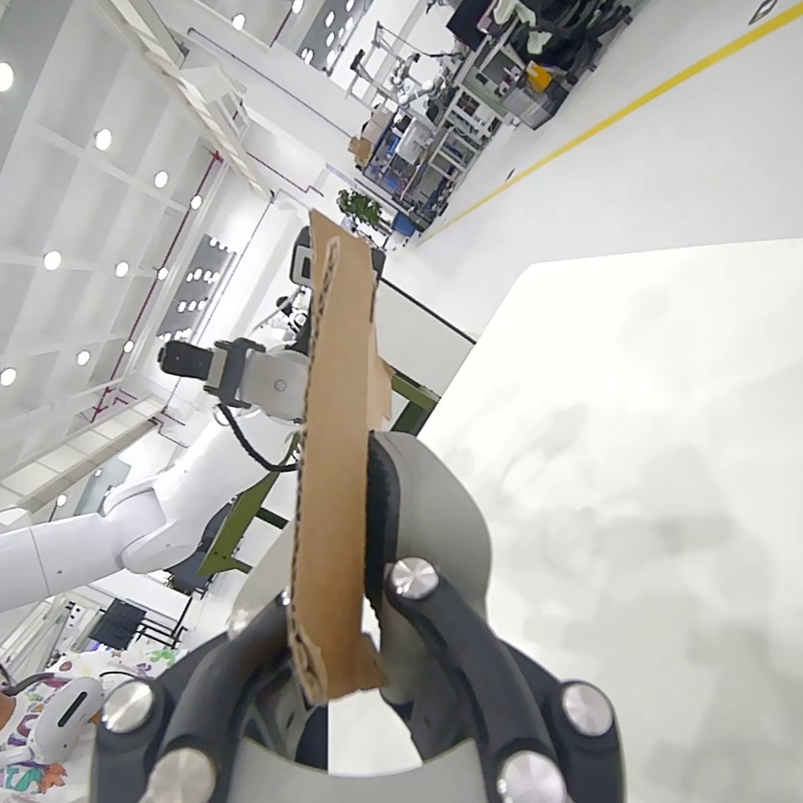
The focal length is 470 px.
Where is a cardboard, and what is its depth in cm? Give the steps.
Position in the image: (349, 379)
Edge pixels: (335, 698), (346, 232)
Span in pixels = sqrt((346 - 335)**2 + (698 - 232)**2) = 466 px
Actual span ~ 9.8 cm
Depth = focal length * actual span / span in pixels = 470 * 9.8 / 466 = 9.9 cm
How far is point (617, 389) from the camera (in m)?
0.36
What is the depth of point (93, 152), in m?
4.36
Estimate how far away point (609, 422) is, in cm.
35.4
